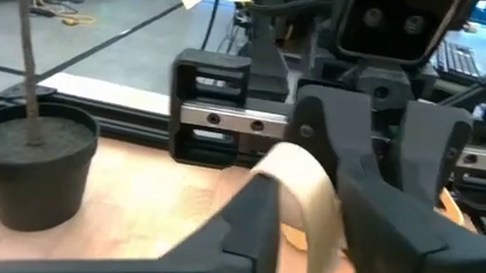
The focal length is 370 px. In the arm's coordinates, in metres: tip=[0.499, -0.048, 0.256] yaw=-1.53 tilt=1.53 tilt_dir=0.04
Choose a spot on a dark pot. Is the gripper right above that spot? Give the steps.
Dark pot: pixel (32, 186)
Going straight down, the gripper lands at: (305, 175)
Error right in the picture ≈ -0.202 m
Error up in the picture ≈ 0.196 m (measured parallel to the ground, though from here the point appears below the landing spot)
Picture right, in the arm's axes = (cos(yaw), sin(yaw)) = (cos(-1.53), sin(-1.53)) = (0.041, -0.999)
Picture up, in the arm's axes = (-sin(yaw), cos(yaw)) = (0.999, 0.041)
Move = error right × picture right + error up × picture up = -0.202 × (0.041, -0.999) + 0.196 × (0.999, 0.041) = (0.188, 0.210) m
New position = tip + move = (0.499, -0.048) + (0.188, 0.210) = (0.687, 0.162) m
Distance to move = √(0.188² + 0.210²) = 0.282 m
Lined up (within 0.02 m)? 0.282 ≥ 0.02, so no
